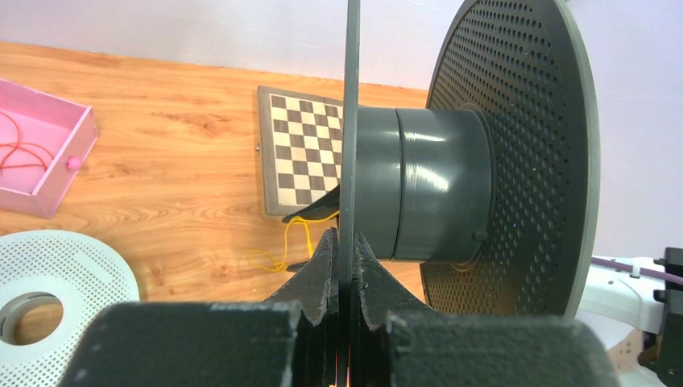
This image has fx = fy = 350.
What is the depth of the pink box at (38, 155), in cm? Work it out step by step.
Physical size: about 16.4 cm
Endpoints: (26, 213), (51, 96)
Size in the image = sqrt((51 - 26)^2 + (213 - 96)^2) = 120 px
Distance from the camera = focal length * physical size / size in the image = 350 * 16.4 / 120 = 47.8 cm
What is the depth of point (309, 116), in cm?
72.7
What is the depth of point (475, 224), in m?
0.144
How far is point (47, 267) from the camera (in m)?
0.390
